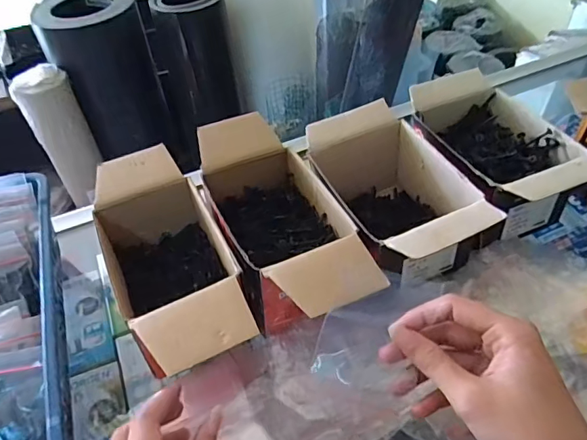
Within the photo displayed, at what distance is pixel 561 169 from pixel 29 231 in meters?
0.42

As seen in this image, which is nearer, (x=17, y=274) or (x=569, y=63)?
(x=17, y=274)

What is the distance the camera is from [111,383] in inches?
17.48

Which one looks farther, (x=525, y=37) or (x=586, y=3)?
(x=525, y=37)

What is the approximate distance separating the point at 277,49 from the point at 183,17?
0.887 feet

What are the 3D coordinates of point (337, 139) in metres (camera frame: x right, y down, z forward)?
(0.039, -0.071, 0.422)

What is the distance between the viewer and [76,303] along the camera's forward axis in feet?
1.66

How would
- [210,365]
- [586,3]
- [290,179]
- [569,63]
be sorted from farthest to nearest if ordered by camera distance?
[586,3] → [569,63] → [290,179] → [210,365]

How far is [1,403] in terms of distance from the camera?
30.5cm

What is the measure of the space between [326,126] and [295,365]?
0.667 ft

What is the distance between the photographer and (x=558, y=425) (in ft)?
0.76

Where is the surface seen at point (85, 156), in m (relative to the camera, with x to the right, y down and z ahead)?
(-0.512, -0.156, 1.186)

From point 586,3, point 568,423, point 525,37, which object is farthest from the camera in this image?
point 525,37

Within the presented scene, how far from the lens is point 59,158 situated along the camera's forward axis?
115.5 centimetres

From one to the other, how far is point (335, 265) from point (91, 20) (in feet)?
3.48

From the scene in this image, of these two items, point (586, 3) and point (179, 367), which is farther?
point (586, 3)

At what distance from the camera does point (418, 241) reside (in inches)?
12.69

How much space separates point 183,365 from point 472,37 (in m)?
1.08

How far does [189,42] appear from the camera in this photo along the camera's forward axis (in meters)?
1.13

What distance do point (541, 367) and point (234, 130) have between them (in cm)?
30.6

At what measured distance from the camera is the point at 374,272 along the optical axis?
1.043 feet

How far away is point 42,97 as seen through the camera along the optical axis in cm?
106.1

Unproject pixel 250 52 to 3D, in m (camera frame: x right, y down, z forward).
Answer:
(-0.114, -0.442, 1.269)
